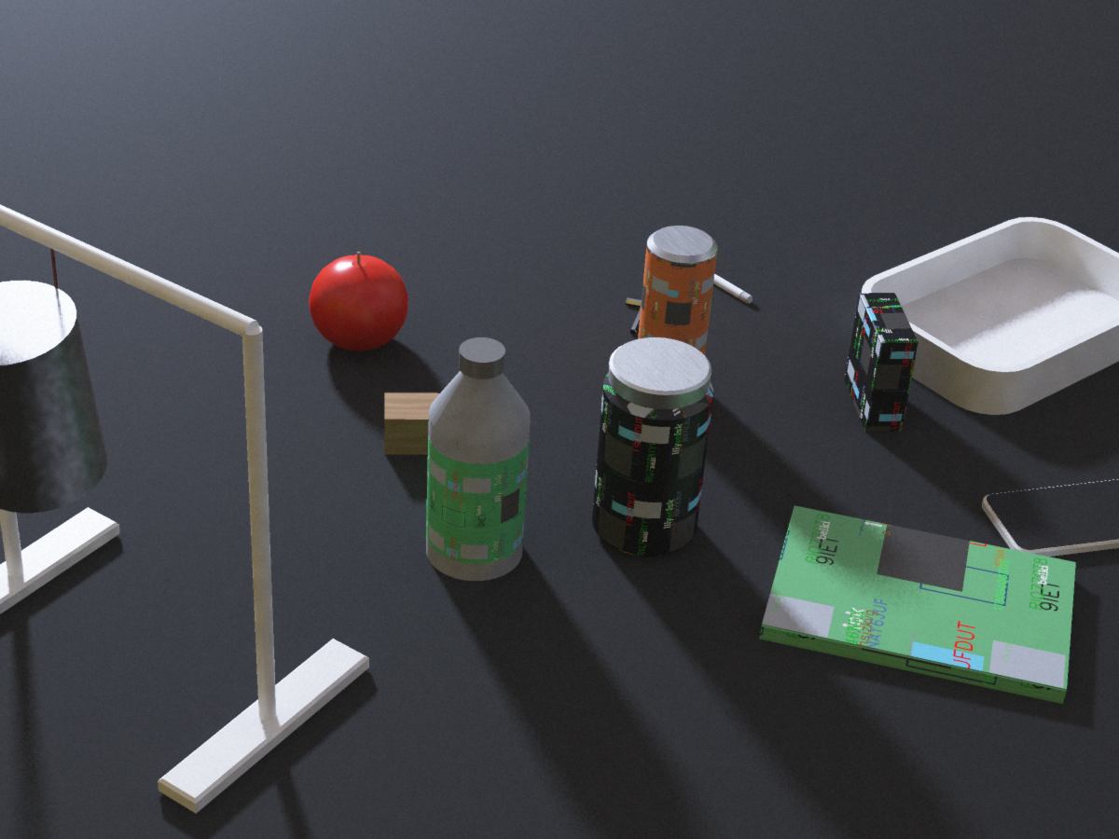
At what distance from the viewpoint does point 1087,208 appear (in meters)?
1.826

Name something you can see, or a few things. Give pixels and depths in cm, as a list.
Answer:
- box [880,362]: 146.8 cm
- tray [1009,313]: 165.6 cm

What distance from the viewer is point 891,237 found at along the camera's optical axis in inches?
69.28

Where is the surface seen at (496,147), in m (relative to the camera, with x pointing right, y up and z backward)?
(-0.060, 0.259, -1.859)

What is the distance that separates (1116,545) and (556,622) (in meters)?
0.415

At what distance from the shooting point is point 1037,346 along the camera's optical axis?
5.302 feet

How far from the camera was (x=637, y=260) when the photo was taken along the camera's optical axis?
170.0 cm

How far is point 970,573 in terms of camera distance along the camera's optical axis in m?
1.351

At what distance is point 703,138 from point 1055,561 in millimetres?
682

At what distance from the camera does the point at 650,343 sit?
4.364 feet

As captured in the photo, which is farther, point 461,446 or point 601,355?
point 601,355

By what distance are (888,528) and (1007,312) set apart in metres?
0.349

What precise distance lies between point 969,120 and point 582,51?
406mm

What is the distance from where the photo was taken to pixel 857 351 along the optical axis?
152.3cm

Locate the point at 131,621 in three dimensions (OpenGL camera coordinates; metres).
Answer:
(-0.280, -0.132, -1.280)

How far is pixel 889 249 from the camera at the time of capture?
5.713ft

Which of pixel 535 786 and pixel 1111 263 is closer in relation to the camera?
pixel 535 786
